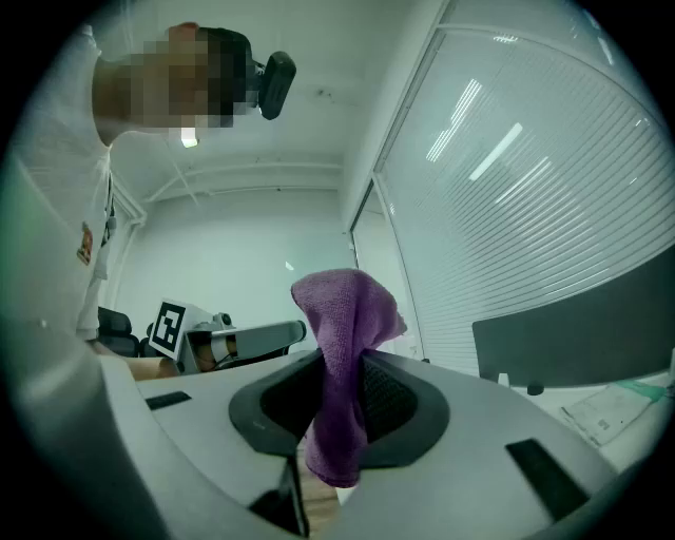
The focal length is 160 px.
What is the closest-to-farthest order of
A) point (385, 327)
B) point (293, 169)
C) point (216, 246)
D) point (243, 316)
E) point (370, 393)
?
point (370, 393)
point (385, 327)
point (243, 316)
point (216, 246)
point (293, 169)

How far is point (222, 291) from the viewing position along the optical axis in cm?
171.8

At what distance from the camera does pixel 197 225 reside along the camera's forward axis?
1980 millimetres

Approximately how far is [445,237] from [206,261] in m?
2.599

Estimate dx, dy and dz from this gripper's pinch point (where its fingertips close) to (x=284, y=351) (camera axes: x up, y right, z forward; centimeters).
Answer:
(-3.9, -5.4, 5.4)

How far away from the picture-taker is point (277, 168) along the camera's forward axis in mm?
2276

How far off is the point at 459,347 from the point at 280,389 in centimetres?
83.9

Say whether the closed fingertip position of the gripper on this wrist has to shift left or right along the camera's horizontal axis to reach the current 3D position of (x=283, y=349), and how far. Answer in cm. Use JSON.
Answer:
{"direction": "left", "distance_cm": 5.4}

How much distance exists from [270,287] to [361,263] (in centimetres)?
117.3

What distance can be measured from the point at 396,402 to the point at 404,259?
104.8 cm

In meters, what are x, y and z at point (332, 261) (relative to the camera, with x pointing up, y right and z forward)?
(0.105, -0.080, 2.055)

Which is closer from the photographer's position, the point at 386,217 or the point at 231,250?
the point at 386,217

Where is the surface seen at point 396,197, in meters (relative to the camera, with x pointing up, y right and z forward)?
(0.525, 0.419, 1.077)

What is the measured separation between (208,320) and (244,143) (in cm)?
285.7

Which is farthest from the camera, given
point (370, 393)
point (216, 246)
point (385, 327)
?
point (216, 246)

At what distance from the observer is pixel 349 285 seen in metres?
0.110

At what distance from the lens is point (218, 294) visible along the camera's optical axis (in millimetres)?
1697

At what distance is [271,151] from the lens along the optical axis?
81.01 inches

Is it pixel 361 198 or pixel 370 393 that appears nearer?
pixel 370 393

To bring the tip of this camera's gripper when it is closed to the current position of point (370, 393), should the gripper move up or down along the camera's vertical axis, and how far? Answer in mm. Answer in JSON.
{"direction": "down", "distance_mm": 23}

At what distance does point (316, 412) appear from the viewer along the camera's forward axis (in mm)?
88

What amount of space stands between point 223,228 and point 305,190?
1463 mm

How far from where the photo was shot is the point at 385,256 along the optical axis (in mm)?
1824

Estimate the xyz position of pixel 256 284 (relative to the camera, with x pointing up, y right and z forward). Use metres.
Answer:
(-0.187, -1.012, 1.830)

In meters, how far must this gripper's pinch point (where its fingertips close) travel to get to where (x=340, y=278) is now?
0.047

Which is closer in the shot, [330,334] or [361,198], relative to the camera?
[330,334]

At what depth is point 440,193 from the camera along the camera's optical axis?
68.2 cm
